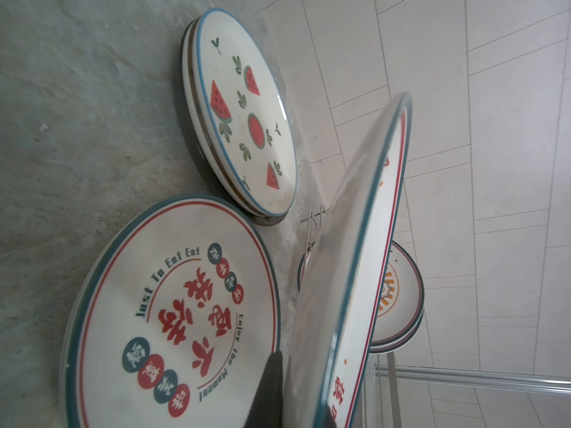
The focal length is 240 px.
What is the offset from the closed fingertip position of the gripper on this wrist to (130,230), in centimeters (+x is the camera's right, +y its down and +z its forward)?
(-8.8, -4.7, 4.6)

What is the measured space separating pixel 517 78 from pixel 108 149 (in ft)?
2.079

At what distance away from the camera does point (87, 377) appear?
11.1 centimetres

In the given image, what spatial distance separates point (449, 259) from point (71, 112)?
0.774 meters

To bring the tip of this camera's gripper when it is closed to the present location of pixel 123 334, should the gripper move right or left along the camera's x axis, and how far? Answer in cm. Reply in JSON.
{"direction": "left", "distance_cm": 9.4}

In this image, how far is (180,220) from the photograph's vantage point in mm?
177

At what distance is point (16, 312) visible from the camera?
11.2cm

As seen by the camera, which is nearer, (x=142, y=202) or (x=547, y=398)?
(x=142, y=202)

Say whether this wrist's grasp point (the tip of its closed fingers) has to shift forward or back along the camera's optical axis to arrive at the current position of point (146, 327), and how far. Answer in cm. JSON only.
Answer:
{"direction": "forward", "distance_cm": 6.1}

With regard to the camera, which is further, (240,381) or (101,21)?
(240,381)

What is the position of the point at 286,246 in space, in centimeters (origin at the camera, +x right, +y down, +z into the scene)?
(0.1, 5.2, 38.8)

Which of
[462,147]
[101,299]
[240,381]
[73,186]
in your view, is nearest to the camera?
[101,299]

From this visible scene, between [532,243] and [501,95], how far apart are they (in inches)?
13.23

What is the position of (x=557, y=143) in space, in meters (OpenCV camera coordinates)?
(0.518, -0.123, 0.468)

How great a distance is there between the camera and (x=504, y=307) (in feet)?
2.134

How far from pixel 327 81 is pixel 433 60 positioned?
0.201 metres

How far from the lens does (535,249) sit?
561mm

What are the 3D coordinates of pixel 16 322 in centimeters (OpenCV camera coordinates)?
(-13.0, 4.9, 11.1)

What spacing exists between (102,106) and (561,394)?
1204 mm

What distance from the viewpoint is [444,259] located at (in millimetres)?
643

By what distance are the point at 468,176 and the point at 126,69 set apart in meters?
0.633

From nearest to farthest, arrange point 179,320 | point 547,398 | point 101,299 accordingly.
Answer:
point 101,299 < point 179,320 < point 547,398

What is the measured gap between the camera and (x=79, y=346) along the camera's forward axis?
10.8 centimetres

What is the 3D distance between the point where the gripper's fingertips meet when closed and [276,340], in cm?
18.0

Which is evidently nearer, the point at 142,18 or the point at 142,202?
the point at 142,202

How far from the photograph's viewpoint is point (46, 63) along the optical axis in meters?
0.147

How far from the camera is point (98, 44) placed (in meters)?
0.178
